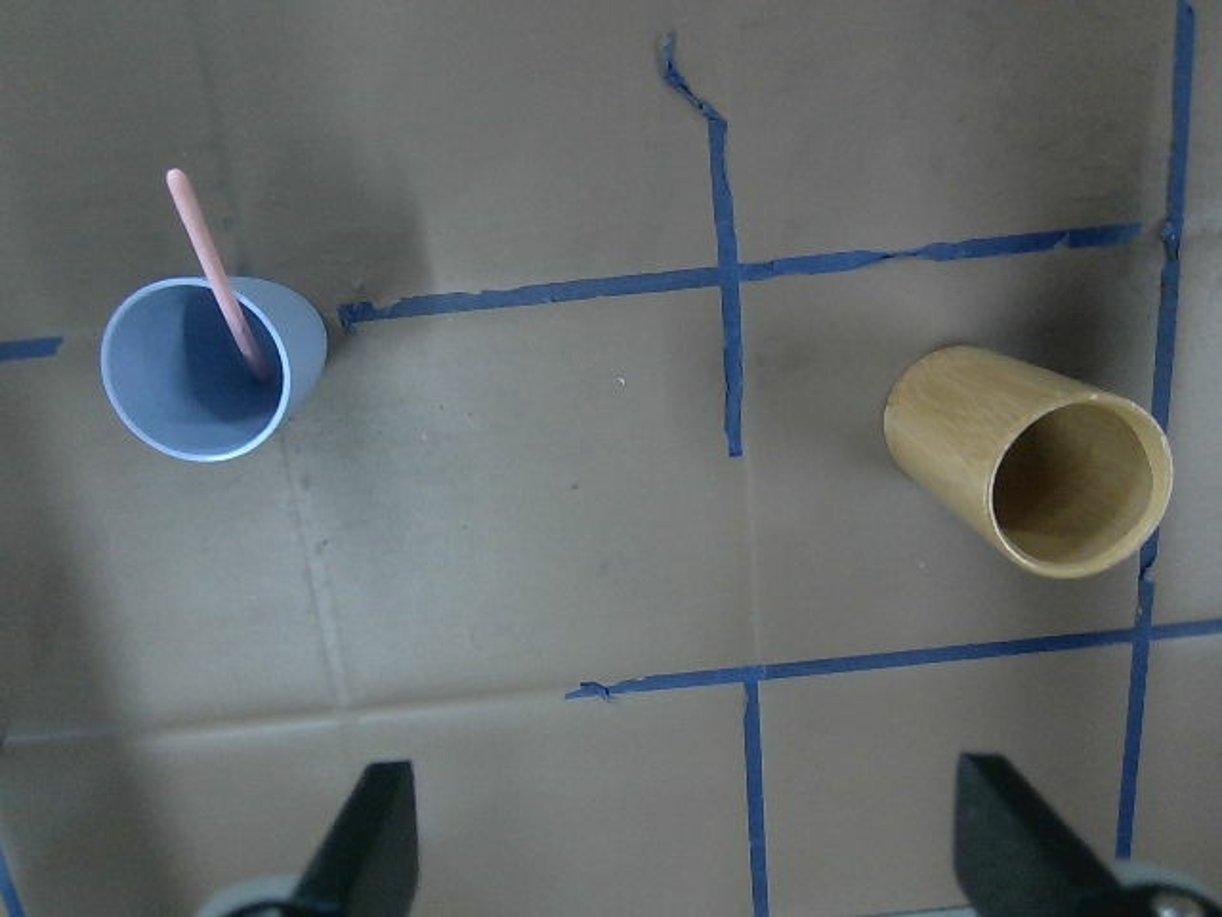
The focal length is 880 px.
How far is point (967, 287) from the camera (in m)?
0.470
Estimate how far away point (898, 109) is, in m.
0.444
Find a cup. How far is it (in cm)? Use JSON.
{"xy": [1051, 463], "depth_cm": 45.0}
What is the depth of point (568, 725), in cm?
53.8
